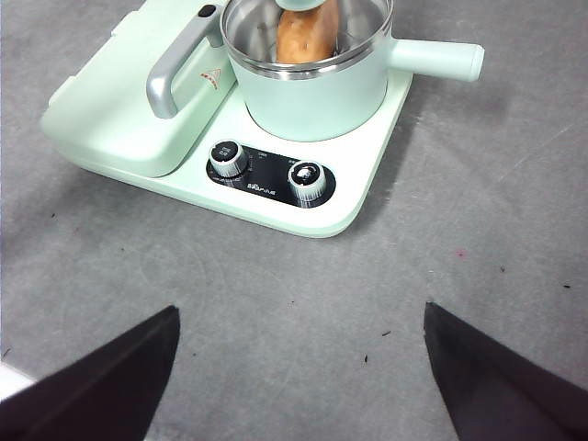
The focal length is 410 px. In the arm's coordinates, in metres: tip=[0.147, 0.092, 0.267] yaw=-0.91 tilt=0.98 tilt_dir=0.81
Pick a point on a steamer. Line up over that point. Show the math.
Steamer: at (312, 96)
Going straight down, the gripper lands at: (365, 432)
Offset right in the picture ≈ -0.018 m
Offset up in the picture ≈ 0.249 m
Picture right, in the arm's axes = (cos(yaw), sin(yaw)) = (cos(-0.91), sin(-0.91)) = (0.614, -0.790)
Picture up, in the arm's axes = (-sin(yaw), cos(yaw)) = (0.790, 0.614)
Move = offset right · picture right + offset up · picture up = -0.018 · (0.614, -0.790) + 0.249 · (0.790, 0.614) = (0.186, 0.167) m
New position = tip + move = (0.147, 0.092) + (0.186, 0.167) = (0.333, 0.259) m
Distance to move = √(0.186² + 0.167²) = 0.250 m
Lined up already (within 0.02 m)? 0.250 ≥ 0.02, so no
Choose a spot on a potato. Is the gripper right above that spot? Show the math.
Potato: at (299, 37)
Going straight down, the gripper lands at: (365, 432)
Offset right in the picture ≈ -0.027 m
Offset up in the picture ≈ 0.306 m
Picture right, in the arm's axes = (cos(yaw), sin(yaw)) = (cos(-0.91), sin(-0.91)) = (0.614, -0.790)
Picture up, in the arm's axes = (-sin(yaw), cos(yaw)) = (0.790, 0.614)
Move = offset right · picture right + offset up · picture up = -0.027 · (0.614, -0.790) + 0.306 · (0.790, 0.614) = (0.225, 0.209) m
New position = tip + move = (0.147, 0.092) + (0.225, 0.209) = (0.372, 0.301) m
Distance to move = √(0.225² + 0.209²) = 0.307 m
Lined up (within 0.02 m)? 0.307 ≥ 0.02, so no
